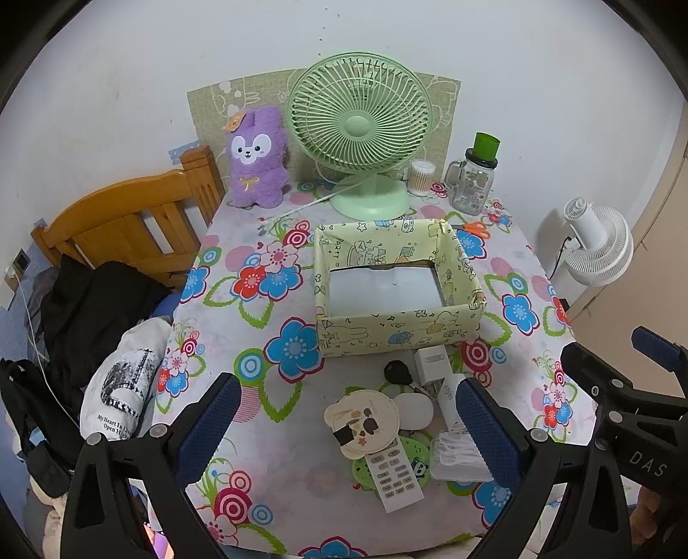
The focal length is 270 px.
Which one is farther, camera-wise: the surface at (321, 515) or the surface at (304, 105)?
A. the surface at (321, 515) B. the surface at (304, 105)

B

In this photo, does the surface at (470, 369) lie less than 0.7 m from the point the shot was taken from?
A. Yes B. No

A

Does the surface at (390, 471) fall at a range of less than 0.4 m from the camera?
A. No B. Yes

B

Which is further into the scene, the surface at (361, 392) or the surface at (390, 307)?
A. the surface at (390, 307) B. the surface at (361, 392)

A

